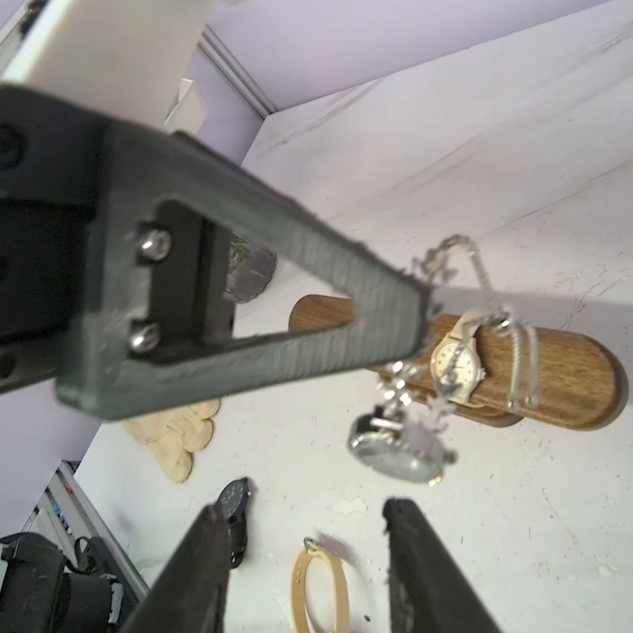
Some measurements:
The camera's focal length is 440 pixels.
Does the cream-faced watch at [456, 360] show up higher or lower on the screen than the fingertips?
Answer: higher
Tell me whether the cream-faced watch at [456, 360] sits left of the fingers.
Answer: no
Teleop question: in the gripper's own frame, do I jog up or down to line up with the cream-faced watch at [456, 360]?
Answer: down
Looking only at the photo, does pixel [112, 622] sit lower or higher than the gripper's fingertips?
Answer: lower
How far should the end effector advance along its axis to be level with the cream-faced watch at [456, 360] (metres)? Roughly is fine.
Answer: 0.16m
